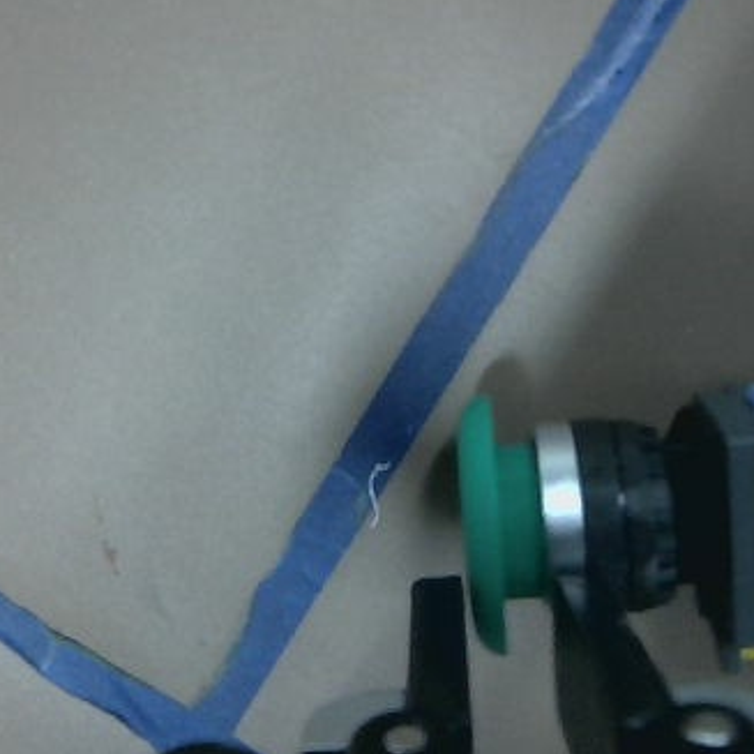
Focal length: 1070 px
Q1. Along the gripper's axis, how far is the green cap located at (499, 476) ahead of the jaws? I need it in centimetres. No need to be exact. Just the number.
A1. 2

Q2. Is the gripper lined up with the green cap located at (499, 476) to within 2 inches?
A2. yes

